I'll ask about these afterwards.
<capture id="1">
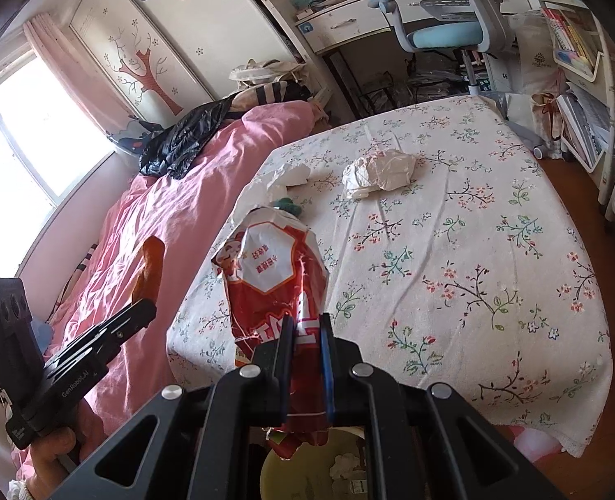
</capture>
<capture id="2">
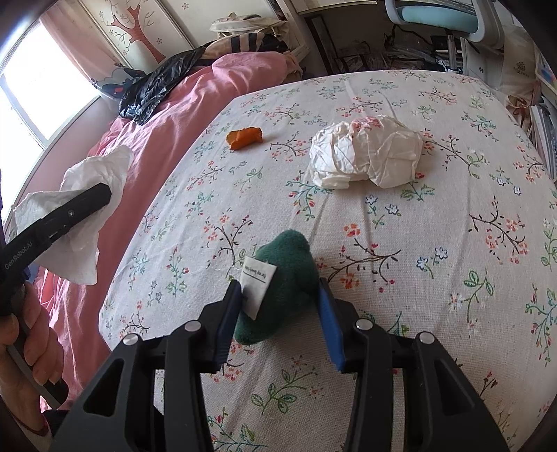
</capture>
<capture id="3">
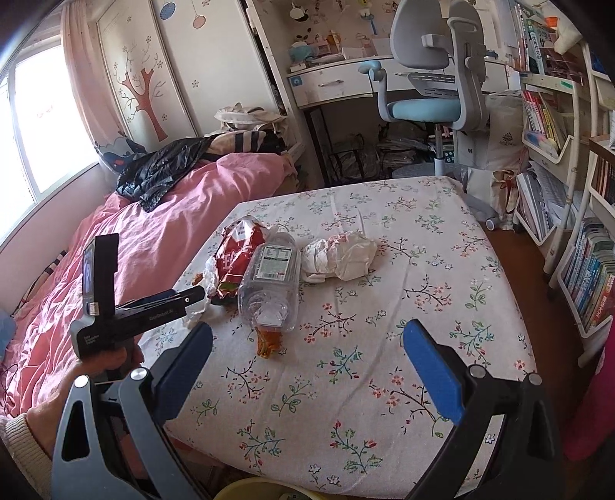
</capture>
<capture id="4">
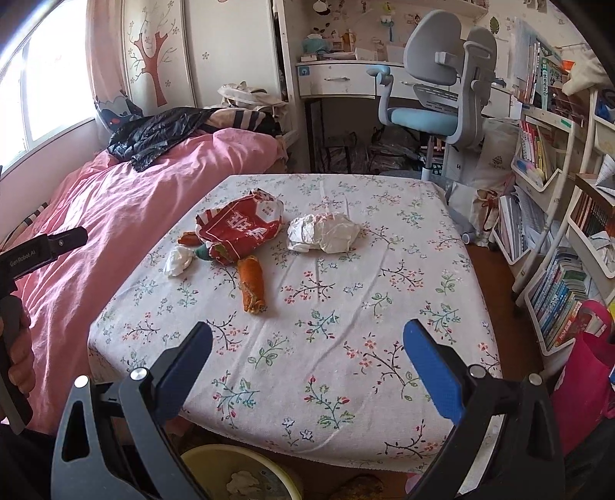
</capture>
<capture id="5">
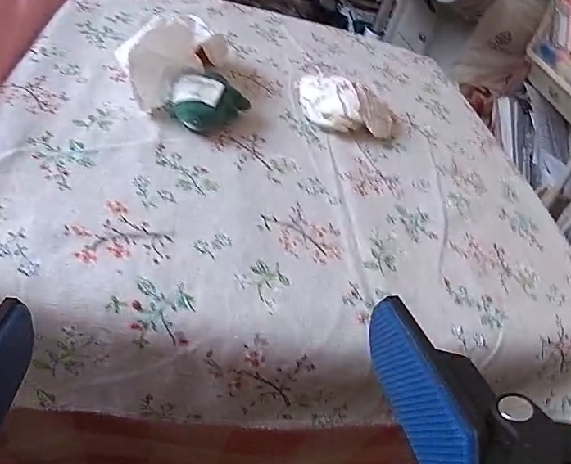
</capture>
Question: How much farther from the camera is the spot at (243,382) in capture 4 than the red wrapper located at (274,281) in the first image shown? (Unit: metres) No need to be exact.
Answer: 0.05 m

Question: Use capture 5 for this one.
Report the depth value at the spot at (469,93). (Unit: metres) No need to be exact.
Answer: 1.23 m

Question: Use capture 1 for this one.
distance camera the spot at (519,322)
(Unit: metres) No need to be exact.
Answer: 0.13 m

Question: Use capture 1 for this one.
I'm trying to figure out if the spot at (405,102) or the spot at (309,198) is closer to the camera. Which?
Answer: The spot at (309,198)

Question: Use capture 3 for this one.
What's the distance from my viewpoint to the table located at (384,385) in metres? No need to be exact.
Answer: 0.17 m

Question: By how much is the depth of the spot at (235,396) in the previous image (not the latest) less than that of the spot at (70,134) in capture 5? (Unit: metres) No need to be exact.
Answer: 0.13 m

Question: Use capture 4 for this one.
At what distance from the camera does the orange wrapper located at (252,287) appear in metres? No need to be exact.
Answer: 0.26 m

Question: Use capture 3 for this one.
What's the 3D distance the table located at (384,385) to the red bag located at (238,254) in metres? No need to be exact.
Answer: 0.22 m

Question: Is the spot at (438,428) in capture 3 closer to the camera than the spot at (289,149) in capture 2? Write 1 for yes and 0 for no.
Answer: 1

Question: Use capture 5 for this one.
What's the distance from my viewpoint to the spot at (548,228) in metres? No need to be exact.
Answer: 0.44 m

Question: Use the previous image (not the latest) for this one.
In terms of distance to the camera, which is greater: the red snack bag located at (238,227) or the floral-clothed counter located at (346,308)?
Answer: The red snack bag

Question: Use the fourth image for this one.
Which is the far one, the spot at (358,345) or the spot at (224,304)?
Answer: The spot at (224,304)

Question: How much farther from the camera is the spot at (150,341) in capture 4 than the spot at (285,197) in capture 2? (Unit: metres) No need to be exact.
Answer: 0.04 m

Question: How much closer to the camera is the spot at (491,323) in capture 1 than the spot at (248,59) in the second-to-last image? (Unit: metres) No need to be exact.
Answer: 0.79 m

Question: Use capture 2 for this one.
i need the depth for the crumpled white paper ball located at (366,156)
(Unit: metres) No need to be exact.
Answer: 0.13 m

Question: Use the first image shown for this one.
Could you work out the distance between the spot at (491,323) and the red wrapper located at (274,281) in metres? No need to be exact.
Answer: 0.15 m

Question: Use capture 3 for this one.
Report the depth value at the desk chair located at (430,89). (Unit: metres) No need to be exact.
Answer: 0.55 m

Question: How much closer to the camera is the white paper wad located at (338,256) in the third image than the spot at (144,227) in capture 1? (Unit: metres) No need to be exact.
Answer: 0.27 m

